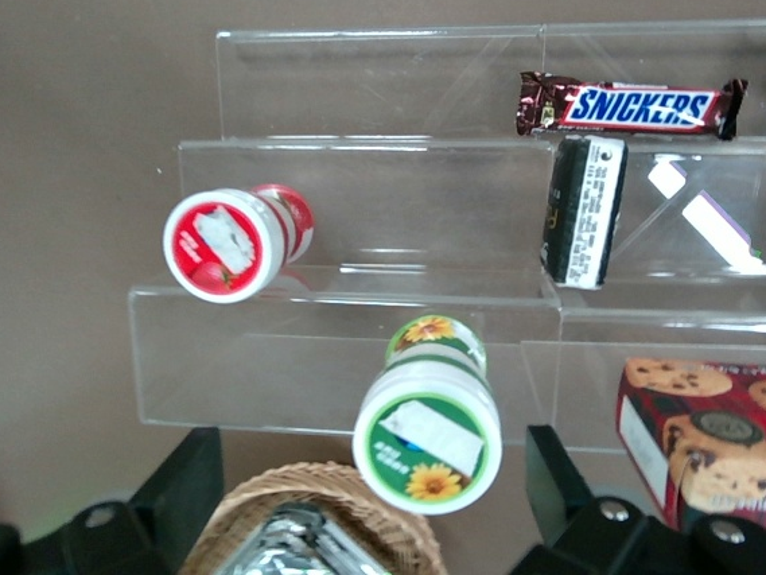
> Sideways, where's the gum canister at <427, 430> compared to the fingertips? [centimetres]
Right by 1.6 centimetres
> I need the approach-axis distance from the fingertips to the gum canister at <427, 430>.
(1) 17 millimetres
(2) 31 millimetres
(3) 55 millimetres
(2) 31 millimetres
